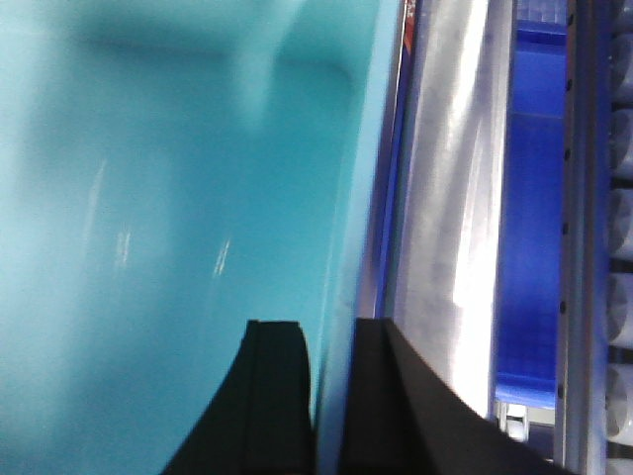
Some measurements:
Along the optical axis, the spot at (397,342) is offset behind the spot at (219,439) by 0.031m.
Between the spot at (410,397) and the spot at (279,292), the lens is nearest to the spot at (410,397).
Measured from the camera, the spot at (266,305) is 0.206m away.
